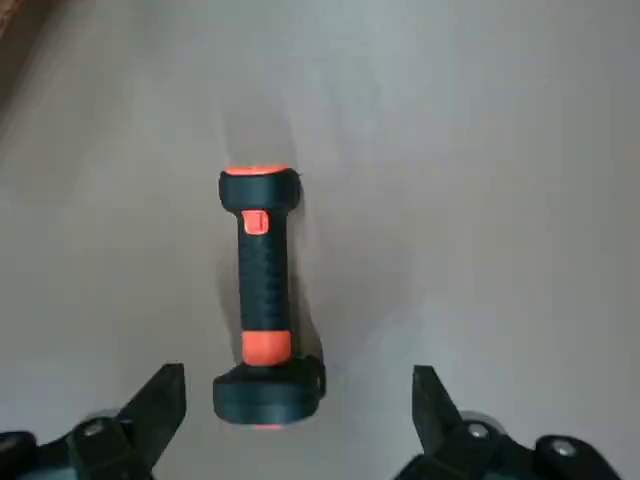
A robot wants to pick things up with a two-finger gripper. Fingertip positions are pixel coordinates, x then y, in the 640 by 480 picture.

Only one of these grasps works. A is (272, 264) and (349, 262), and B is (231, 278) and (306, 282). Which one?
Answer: B

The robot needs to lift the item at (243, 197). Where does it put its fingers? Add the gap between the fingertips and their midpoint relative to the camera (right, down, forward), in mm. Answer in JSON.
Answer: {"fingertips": [[230, 284], [306, 282]], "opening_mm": 52, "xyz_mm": [-37, 26, 266]}

